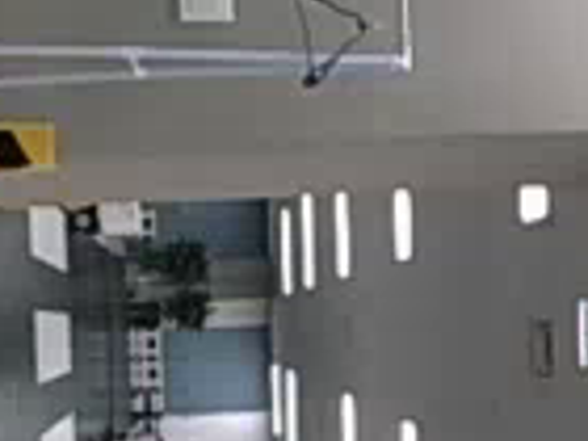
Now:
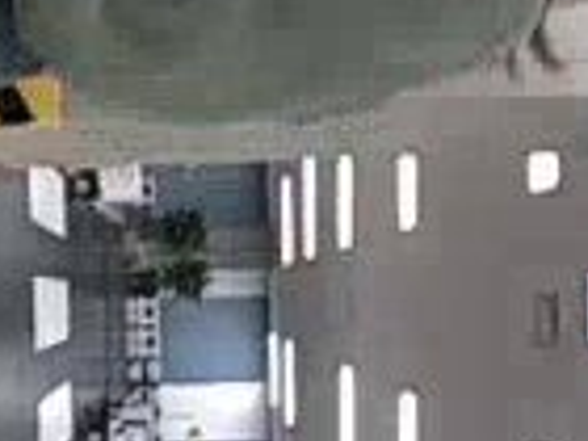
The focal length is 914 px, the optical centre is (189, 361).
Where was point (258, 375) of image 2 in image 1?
[261, 405]
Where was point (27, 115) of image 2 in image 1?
[23, 159]
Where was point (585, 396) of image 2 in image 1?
[580, 423]
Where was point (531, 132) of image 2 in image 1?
[517, 166]
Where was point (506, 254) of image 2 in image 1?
[500, 282]
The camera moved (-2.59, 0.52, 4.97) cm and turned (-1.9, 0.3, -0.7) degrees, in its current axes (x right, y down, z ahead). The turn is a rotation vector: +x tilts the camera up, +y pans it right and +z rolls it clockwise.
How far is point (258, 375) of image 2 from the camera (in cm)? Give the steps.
Same point in image 1: (261, 405)
Lens distortion: small
Corrected for the turn = (261, 405) rotated by (1.9, -0.3, 0.7) degrees = (256, 375)
Disparity in x = 256 − 258 = -2 px, too small to triangulate
Depth ≈ 1186.0 cm
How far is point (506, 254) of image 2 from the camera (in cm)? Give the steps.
Same point in image 1: (500, 282)
Lens distortion: small
Corrected for the turn = (500, 282) rotated by (1.9, -0.3, 0.7) degrees = (497, 255)
Disparity in x = 497 − 506 = -9 px, too small to triangulate
Depth ≈ 461.8 cm
